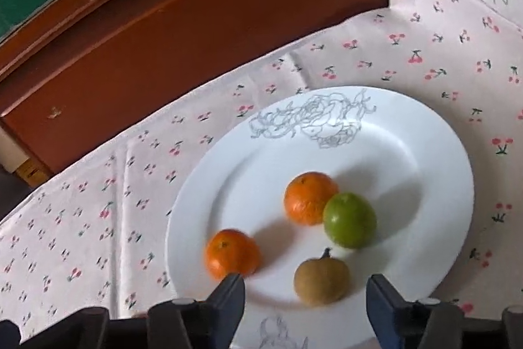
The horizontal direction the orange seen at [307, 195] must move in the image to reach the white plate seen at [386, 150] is right.
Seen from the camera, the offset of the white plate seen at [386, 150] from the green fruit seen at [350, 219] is 3.1 cm to the right, 4.2 cm up and 5.5 cm forward.
